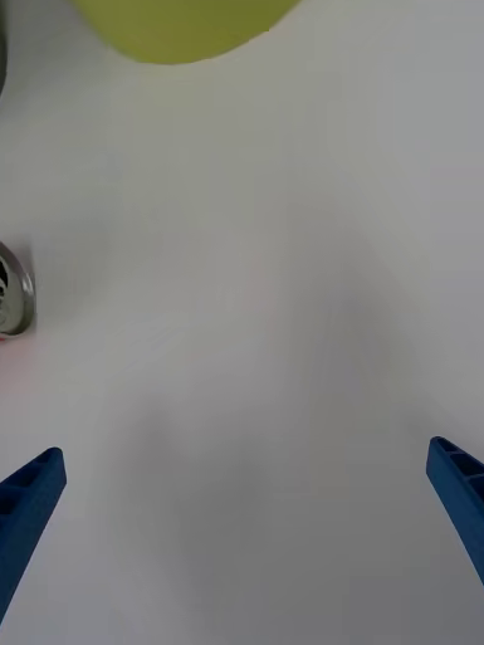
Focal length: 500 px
Input: Which of the spot at pixel (84,309) and the spot at pixel (215,487) is at the greater distance from the camera?
A) the spot at pixel (84,309) B) the spot at pixel (215,487)
Output: A
Input: The spot at pixel (431,506) or the spot at pixel (420,97), which one's closer?
A) the spot at pixel (420,97) B) the spot at pixel (431,506)
Output: B
Input: which of the spot at pixel (397,268) and the spot at pixel (108,137) does the camera see from farther away
A) the spot at pixel (108,137) B) the spot at pixel (397,268)
Output: A
Input: Tell me how far into the scene the spot at pixel (257,238) sits, measured from the camera.
A) 0.164 m B) 0.238 m
Output: B
Input: dist the spot at pixel (257,238) to the spot at pixel (108,137)?
A) 0.181 m B) 0.118 m
Output: B
Input: Can you estimate how far the spot at pixel (215,487) is from the spot at pixel (84,309)?
A) 0.113 m B) 0.237 m C) 0.500 m D) 0.054 m
Output: A
Input: Distance between the spot at pixel (397,268) and the spot at pixel (420,97) please
A) 0.091 m B) 0.160 m C) 0.052 m
Output: A
